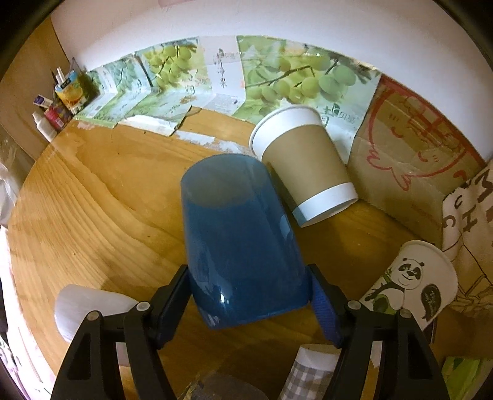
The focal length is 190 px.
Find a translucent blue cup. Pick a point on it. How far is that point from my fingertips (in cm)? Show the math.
Where the fingertips would meet: pixel (251, 269), depth ≈ 12.9 cm
Translucent blue cup: pixel (249, 274), depth ≈ 9.1 cm
Forward = object depth − fingertip depth = 9.1 − 12.9 = -3.8 cm
Right of the fingertips ≈ -0.1 cm
Down from the fingertips ≈ -0.8 cm
Straight-line distance = √(forward² + right² + down²) = √((-3.8)² + (-0.1)² + (-0.8)²) = 3.9 cm
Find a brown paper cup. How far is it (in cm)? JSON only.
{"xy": [291, 141], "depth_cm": 12.3}
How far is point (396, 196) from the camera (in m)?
0.168
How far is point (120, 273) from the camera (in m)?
0.155
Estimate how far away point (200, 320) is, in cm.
13.8
